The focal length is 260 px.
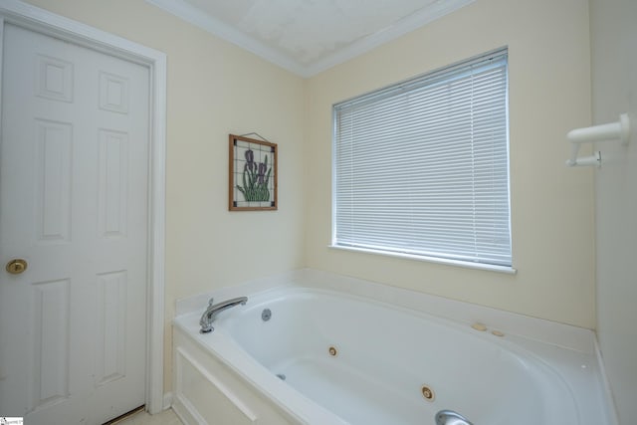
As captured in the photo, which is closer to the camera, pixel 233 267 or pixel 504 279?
pixel 504 279

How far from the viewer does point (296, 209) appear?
230cm

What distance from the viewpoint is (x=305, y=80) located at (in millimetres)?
2383

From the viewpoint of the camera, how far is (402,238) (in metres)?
1.81

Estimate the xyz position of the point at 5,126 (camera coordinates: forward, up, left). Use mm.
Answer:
(1144, 384, 1403)

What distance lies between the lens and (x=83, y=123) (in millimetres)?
1320

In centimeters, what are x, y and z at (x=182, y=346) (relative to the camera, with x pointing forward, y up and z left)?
(146, -77, 78)

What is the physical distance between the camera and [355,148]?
2.07 m

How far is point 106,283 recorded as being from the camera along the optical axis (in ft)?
4.61

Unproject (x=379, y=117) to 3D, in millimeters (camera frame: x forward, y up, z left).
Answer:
(1930, 715, -463)

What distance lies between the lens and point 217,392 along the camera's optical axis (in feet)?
3.87

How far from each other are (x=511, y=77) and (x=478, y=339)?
137 cm

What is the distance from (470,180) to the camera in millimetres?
1503

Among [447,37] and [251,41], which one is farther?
[251,41]

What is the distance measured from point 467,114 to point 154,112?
6.05 feet

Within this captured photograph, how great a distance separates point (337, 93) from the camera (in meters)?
2.14

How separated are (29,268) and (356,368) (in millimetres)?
1856

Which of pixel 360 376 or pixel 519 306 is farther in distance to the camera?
pixel 360 376

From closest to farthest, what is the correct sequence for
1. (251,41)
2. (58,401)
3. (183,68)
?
(58,401) < (183,68) < (251,41)

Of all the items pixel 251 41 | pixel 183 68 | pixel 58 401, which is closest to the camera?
pixel 58 401

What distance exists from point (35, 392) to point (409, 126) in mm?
2507

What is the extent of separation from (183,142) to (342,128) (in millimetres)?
1227

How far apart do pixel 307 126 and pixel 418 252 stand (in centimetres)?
148
